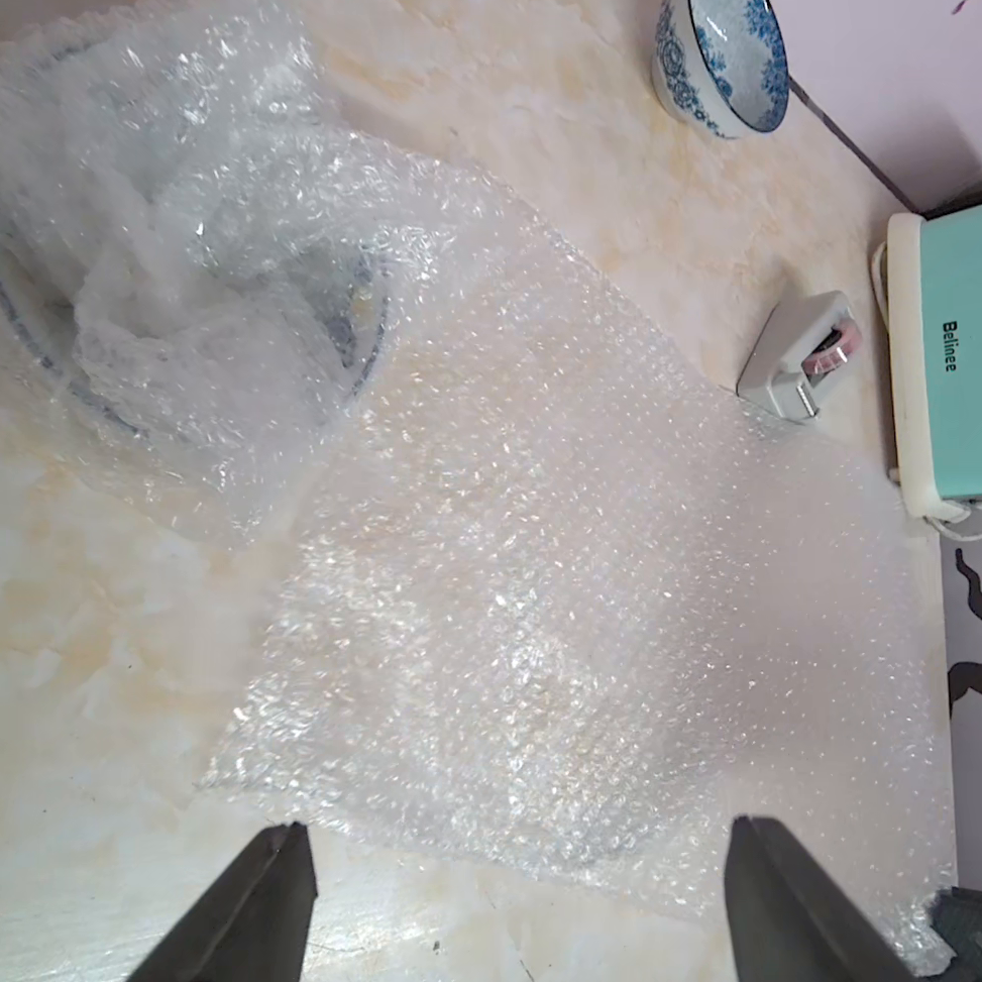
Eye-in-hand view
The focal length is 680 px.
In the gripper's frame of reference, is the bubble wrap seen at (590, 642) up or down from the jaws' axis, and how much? down by 146 millimeters
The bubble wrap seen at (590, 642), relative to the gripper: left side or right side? right
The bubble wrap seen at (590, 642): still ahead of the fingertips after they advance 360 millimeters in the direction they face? no
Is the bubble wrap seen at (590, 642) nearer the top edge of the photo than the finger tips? yes
